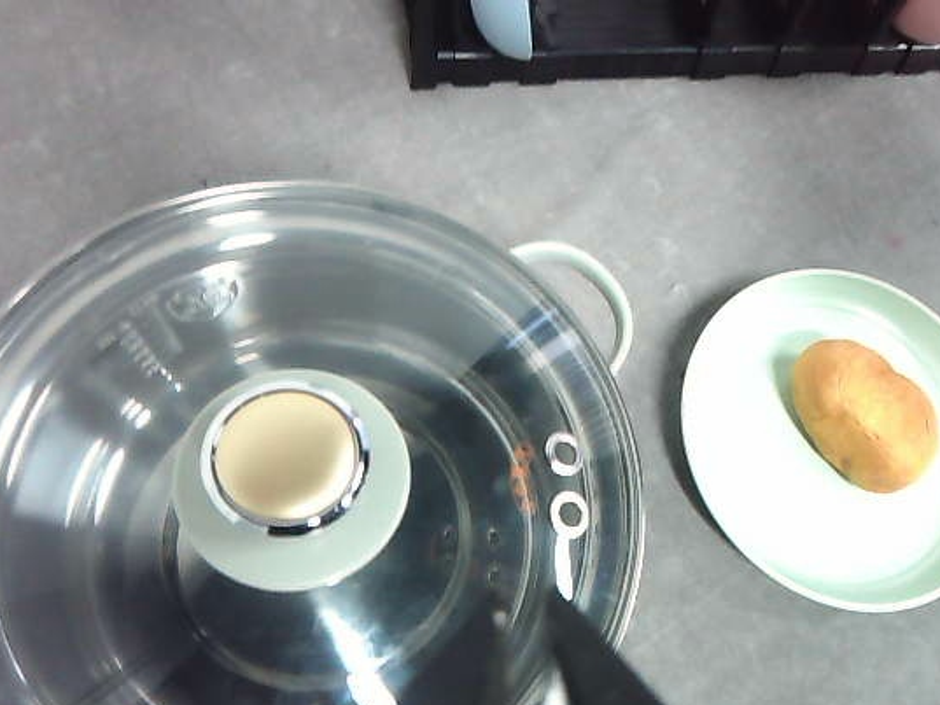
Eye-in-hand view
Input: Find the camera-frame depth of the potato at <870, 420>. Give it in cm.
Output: About 43.9 centimetres
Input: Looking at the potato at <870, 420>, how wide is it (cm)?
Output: About 6.2 centimetres
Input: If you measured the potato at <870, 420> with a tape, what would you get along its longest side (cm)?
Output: About 9.2 centimetres
